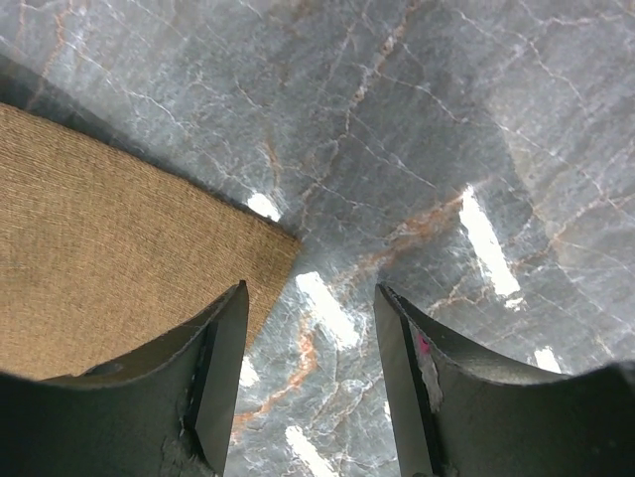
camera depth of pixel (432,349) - 85 millimetres.
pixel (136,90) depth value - 141 millimetres.
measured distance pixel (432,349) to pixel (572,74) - 92 millimetres.
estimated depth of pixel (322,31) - 121 millimetres.
